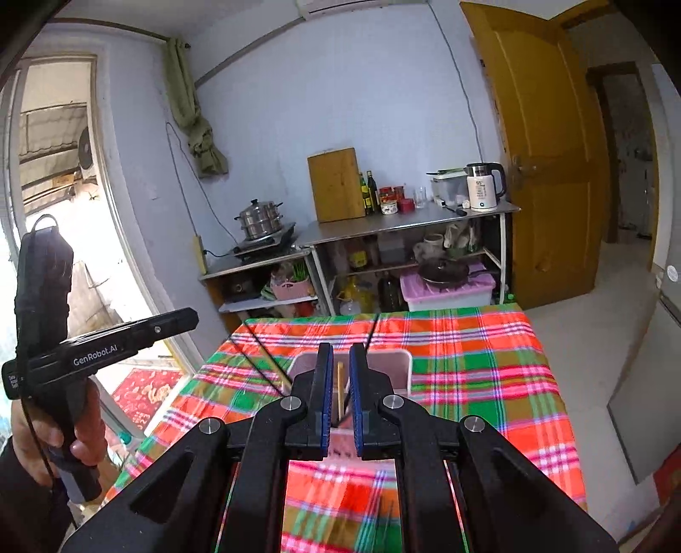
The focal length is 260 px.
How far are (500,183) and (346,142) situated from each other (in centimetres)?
95.3

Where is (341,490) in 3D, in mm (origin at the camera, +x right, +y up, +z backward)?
(3, -269, -267)

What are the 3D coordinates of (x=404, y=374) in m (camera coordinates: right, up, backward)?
(0.079, -0.108, -0.298)

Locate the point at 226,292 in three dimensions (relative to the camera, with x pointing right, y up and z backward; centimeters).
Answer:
(-75.3, -4.8, -164.8)

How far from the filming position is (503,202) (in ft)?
3.79

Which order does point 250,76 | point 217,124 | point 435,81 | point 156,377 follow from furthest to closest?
point 156,377 → point 217,124 → point 250,76 → point 435,81

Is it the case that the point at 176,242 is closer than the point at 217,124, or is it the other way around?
the point at 176,242

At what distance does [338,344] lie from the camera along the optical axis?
0.56 m

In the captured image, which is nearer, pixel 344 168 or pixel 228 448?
pixel 228 448

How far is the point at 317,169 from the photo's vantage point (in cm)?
154.9

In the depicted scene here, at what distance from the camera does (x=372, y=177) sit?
1.54 m

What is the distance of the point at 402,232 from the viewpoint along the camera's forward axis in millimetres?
1575

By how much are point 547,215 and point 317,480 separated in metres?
1.66

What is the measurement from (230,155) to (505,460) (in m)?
1.97

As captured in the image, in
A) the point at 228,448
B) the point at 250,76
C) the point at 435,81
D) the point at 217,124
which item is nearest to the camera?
the point at 228,448

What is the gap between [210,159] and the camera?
1489mm

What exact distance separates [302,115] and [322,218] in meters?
0.71

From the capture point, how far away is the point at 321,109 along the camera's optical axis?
4.563ft

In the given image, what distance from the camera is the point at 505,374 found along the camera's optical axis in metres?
0.34

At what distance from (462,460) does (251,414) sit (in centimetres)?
44.7

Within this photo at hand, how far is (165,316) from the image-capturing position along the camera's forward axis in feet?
0.57

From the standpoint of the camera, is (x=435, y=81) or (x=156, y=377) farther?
(x=156, y=377)

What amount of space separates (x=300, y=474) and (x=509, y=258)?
1566mm
